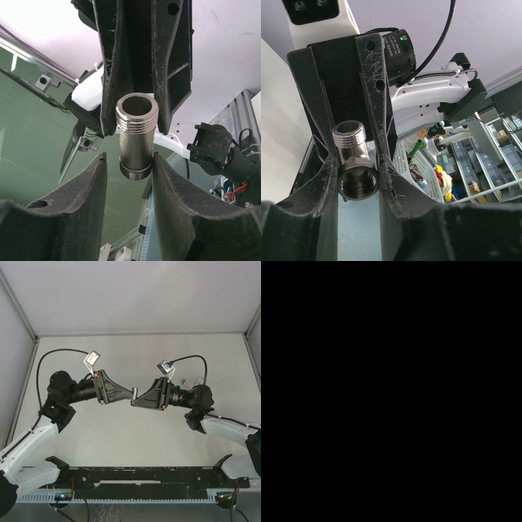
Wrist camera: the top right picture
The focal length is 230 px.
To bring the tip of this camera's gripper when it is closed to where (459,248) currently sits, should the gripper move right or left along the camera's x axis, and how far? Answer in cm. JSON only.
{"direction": "right", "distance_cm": 2.9}

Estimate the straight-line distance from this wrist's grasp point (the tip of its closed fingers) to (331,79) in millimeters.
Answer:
87

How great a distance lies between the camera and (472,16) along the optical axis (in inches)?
27.39

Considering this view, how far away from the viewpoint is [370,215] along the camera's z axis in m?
0.705

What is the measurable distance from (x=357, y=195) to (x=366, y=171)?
0.60 inches

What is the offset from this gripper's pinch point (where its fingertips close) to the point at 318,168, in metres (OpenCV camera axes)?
(-0.165, 0.077, 0.426)

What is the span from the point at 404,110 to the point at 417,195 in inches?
16.64

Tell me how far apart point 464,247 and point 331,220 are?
0.060 m

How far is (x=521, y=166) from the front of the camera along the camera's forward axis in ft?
13.958

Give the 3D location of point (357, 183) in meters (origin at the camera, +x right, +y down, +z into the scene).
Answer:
(-0.020, 0.030, 0.134)

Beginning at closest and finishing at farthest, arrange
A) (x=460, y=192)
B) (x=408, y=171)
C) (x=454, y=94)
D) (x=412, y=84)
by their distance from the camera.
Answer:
(x=412, y=84), (x=454, y=94), (x=408, y=171), (x=460, y=192)

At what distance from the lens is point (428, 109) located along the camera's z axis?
50.7 cm

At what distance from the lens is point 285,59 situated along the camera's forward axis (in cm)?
72.3

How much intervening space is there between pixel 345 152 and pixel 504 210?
11.0cm

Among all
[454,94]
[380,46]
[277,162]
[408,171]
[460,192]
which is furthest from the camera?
[460,192]

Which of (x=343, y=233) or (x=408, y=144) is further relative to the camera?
(x=408, y=144)

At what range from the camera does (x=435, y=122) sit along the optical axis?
51.9 centimetres

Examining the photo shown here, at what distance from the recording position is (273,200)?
434mm

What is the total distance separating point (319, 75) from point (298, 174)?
395 mm

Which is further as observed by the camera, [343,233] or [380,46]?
[343,233]

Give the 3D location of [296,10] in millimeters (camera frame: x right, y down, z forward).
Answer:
(-76, -96, 179)

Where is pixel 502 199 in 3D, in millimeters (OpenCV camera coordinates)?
(1846, 1166, 4148)

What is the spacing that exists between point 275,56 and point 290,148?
0.304 m

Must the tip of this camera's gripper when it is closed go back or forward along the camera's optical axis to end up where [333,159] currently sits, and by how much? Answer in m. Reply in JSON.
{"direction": "back", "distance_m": 0.019}

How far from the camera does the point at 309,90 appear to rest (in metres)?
0.180

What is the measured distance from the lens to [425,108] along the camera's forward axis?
0.506 m

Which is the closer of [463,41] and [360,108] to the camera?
[360,108]
